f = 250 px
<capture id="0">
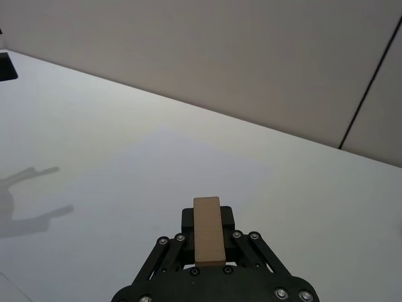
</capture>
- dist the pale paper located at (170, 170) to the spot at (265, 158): 15.6 centimetres
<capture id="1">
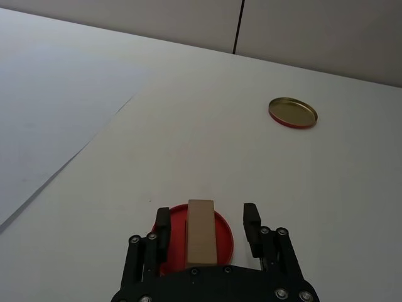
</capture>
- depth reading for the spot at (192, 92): 36.2 centimetres
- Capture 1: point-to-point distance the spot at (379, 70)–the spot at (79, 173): 49.4 centimetres
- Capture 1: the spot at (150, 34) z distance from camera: 48.6 centimetres
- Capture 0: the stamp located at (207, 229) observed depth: 15.1 centimetres
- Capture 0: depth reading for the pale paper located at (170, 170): 35.9 centimetres
